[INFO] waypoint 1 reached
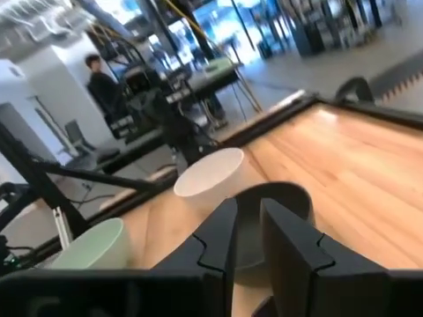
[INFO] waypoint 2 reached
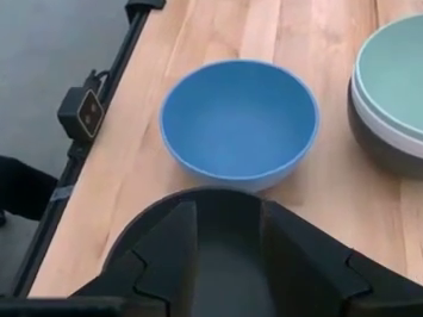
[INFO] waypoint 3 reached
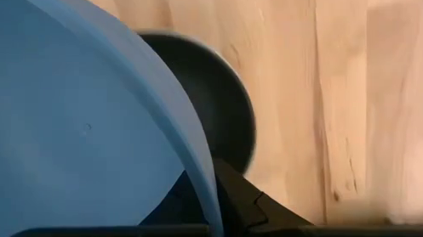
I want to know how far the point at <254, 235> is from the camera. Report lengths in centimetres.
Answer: 6 centimetres
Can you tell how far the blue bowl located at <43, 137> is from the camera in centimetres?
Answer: 13 centimetres
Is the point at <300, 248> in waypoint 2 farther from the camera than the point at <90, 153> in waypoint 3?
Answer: No
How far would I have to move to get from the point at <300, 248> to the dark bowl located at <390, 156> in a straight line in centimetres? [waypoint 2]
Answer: 31 centimetres
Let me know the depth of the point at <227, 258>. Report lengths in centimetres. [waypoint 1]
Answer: 6 centimetres
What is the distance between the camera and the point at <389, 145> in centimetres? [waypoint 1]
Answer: 47 centimetres
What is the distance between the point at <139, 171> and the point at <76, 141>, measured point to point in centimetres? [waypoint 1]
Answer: 355 centimetres
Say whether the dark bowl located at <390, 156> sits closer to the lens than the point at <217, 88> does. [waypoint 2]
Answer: Yes
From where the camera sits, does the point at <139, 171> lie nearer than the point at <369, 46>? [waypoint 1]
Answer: Yes
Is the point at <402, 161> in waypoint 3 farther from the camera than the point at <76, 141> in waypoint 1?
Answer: No
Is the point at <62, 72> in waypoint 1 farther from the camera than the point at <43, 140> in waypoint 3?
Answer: Yes
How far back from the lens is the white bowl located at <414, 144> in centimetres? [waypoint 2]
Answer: 32 centimetres
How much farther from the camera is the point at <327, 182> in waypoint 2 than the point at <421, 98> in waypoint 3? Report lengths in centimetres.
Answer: 9 centimetres
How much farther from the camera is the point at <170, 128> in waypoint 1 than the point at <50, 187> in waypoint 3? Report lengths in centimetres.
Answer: 61 centimetres
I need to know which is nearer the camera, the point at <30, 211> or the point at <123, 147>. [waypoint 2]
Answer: The point at <123, 147>
